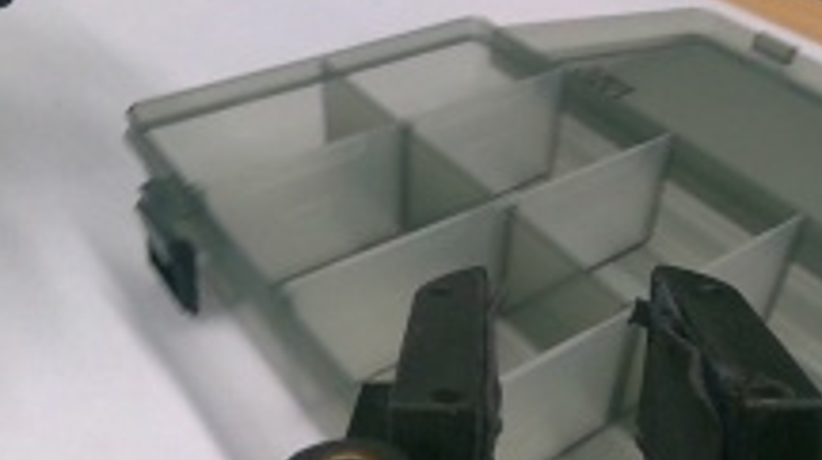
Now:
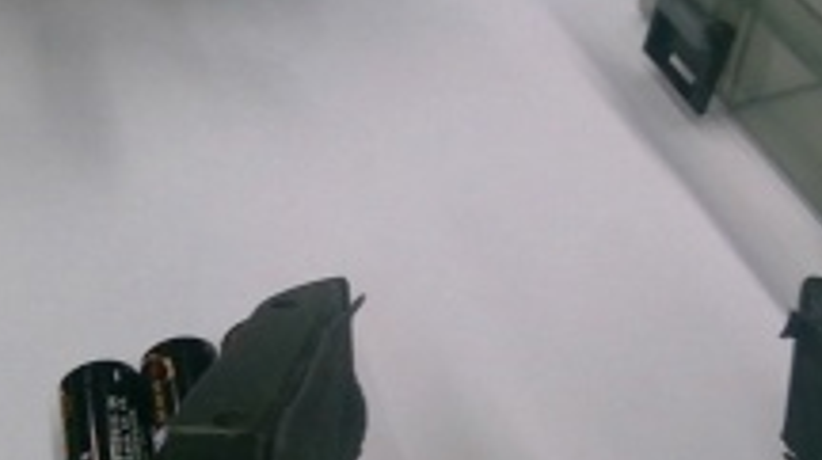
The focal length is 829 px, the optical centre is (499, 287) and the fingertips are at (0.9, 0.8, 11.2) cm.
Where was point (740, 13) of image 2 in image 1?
[193, 230]
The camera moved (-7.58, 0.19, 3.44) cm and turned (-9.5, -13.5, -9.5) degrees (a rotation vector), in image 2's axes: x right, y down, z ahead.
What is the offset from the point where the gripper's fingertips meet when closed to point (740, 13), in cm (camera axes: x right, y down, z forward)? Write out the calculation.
Same point in image 1: (193, 230)
Lens distortion: small
Without the rotation = (193, 230) rotated by (9.5, 13.5, 9.5) degrees = (419, 63)
Disparity in x = 419 - 740 = -321 px
Pixels from centre = 419 - 499 = -80 px
Depth = (focal length * move right - pixels from centre * move ahead) / disparity = (829 * (-7.58) - (-80) * 3.44) / (-321) = (-6283.82 - (-275.2)) / (-321) = -6008.62 / (-321) = 18.7 cm
Right of the camera = (x - centre x) * depth / focal length = (740 - 499) * 18.7 / 829 = 5.4 cm
Down from the camera = (y - centre y) * depth / focal length = (13 - 287) * 18.7 / 829 = -6.2 cm
From the fingertips = (right, down, depth) - fingertips = (5.4, -6.2, 18.7) - (0.9, 0.8, 11.2) = (4.5, -7.0, 7.5) cm
Between the fingers? no
